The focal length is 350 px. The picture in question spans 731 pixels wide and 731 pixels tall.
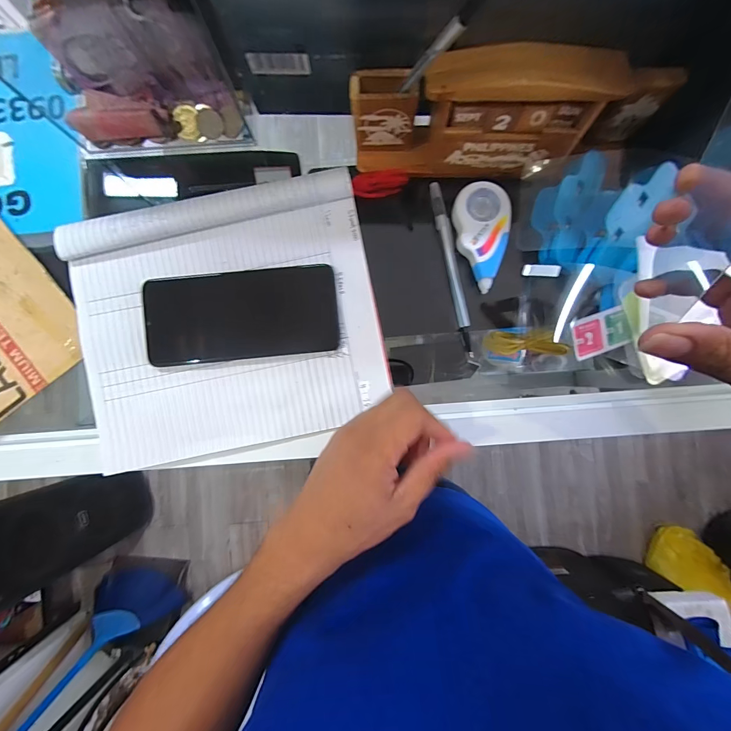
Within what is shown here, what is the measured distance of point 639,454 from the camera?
1.365 meters

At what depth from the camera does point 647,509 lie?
1.338m

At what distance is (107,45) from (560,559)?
162.7cm

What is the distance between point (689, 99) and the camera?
0.244 m

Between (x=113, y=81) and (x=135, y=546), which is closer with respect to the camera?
(x=113, y=81)

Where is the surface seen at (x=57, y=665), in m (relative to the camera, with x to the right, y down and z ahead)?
(-0.953, 0.930, 1.072)

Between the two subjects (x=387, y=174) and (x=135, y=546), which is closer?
(x=387, y=174)

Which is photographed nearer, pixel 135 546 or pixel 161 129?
pixel 161 129

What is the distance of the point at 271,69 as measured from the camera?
0.262m

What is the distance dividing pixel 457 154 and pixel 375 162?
72 mm

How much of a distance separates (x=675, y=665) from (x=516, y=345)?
0.384 m

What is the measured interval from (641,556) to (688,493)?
0.313m

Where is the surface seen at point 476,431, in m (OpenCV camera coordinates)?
(0.098, 0.058, 0.306)

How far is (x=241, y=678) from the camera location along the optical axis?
0.795ft

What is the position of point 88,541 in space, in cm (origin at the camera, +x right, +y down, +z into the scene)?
(-85.3, 54.2, 106.7)

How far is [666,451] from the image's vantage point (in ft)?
4.609

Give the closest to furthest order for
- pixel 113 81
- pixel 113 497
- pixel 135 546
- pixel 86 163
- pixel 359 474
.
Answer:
pixel 359 474
pixel 113 81
pixel 86 163
pixel 113 497
pixel 135 546

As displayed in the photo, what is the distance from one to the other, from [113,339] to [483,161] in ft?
1.135

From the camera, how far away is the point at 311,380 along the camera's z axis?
30.0 cm

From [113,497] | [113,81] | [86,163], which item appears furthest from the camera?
[113,497]

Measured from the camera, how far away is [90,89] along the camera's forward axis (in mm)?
283

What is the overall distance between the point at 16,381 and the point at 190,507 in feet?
4.090

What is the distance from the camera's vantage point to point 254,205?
0.286 m
